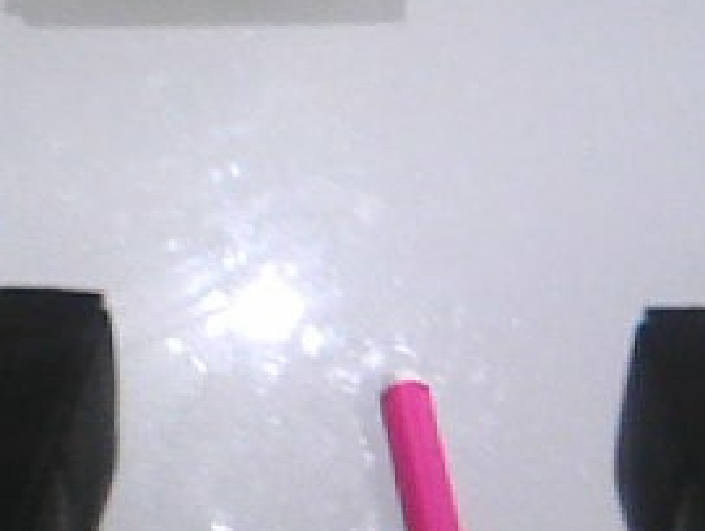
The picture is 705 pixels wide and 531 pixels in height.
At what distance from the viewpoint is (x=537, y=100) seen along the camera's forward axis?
0.455 metres

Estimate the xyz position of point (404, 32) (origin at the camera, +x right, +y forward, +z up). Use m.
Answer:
(0.020, 0.476, 0.088)

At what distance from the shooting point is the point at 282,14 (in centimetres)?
48.6

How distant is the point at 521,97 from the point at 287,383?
13.5 cm

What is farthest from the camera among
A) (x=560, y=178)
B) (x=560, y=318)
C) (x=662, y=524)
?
(x=560, y=178)

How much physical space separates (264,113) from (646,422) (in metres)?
0.368

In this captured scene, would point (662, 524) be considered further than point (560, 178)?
No

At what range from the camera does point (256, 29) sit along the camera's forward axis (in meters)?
0.483

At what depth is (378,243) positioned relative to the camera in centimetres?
43.2

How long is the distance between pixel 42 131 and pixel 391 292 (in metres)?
0.146

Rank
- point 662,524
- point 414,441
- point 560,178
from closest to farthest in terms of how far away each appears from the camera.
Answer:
1. point 662,524
2. point 414,441
3. point 560,178

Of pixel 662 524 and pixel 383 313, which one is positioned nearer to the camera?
pixel 662 524

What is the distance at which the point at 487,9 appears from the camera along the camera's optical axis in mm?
479

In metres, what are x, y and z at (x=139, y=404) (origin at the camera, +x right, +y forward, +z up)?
(-0.066, 0.409, -0.043)

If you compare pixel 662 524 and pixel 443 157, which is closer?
pixel 662 524

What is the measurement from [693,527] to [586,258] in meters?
0.334

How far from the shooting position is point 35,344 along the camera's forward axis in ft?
0.355

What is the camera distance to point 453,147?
0.448 metres

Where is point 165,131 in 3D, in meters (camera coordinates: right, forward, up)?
(-0.068, 0.462, 0.048)

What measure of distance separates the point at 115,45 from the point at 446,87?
129 mm

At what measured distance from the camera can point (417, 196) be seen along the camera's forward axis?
0.439 meters

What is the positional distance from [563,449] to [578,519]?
21 millimetres

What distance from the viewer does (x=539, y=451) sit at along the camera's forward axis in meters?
0.391
